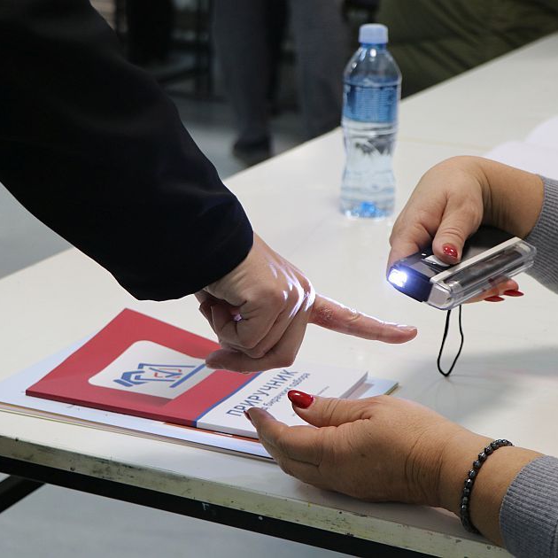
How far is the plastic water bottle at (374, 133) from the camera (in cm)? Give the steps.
Edges: (375, 23), (364, 219)
Physical span: about 19.8 cm
Span in pixels = sqrt((375 - 364)^2 + (219 - 23)^2) = 196 px
Focal length: about 2040 px
Depth = focal length * physical span / span in pixels = 2040 * 19.8 / 196 = 206.1 cm
